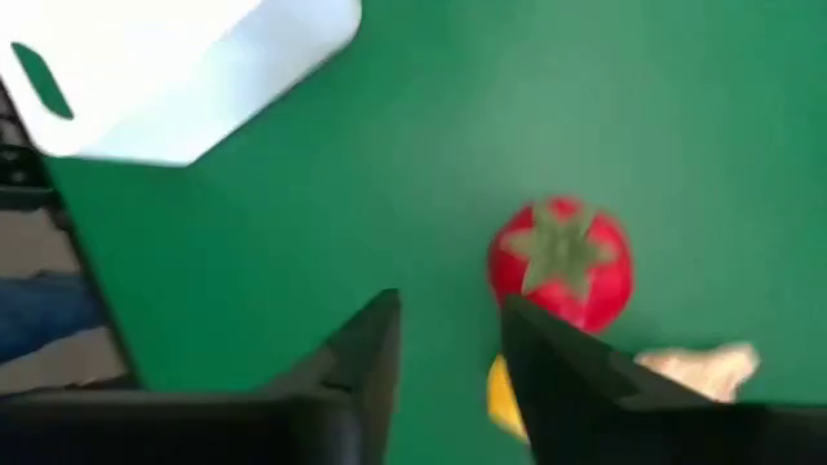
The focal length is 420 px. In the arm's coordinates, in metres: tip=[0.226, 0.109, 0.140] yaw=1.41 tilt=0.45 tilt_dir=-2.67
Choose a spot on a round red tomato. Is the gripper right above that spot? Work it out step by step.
Round red tomato: at (558, 253)
Where the gripper would land: (492, 274)
Gap right in the picture ≈ 0.029 m
Gap up in the picture ≈ 0.011 m
Picture right, in the arm's axes = (cos(yaw), sin(yaw)) = (cos(1.41), sin(1.41)) = (0.160, 0.987)
Picture up, in the arm's axes = (-sin(yaw), cos(yaw)) = (-0.987, 0.160)
Move = gap right × picture right + gap up × picture up = 0.029 × (0.160, 0.987) + 0.011 × (-0.987, 0.160) = (-0.006, 0.030) m
Goal = tip + move = (0.226, 0.109) + (-0.006, 0.030) = (0.220, 0.139) m
Length of the move = √((-0.006)² + 0.030²) = 0.031 m
Lined up (within 0.02 m)? 0.031 ≥ 0.02, so no
